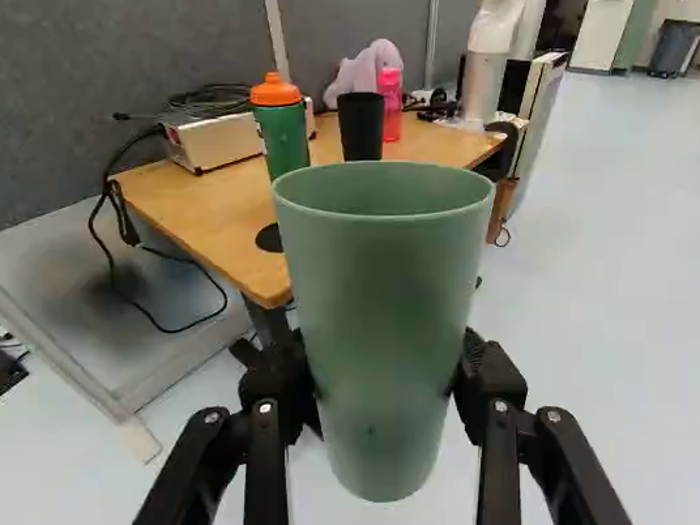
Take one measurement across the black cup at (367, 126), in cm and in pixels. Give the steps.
Actual span ≈ 7.6 cm
Edge pixels: (340, 126), (383, 126)
Span in pixels = 383 - 340 = 43 px
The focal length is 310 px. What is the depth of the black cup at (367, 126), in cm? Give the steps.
Distance from the camera = focal length × actual span / span in pixels = 310 × 7.6 / 43 = 54.8 cm
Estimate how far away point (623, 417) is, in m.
0.920
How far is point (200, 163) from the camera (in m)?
0.651
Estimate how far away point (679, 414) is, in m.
0.922
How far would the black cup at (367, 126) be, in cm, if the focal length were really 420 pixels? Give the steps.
Distance from the camera = focal length × actual span / span in pixels = 420 × 7.6 / 43 = 74.2 cm
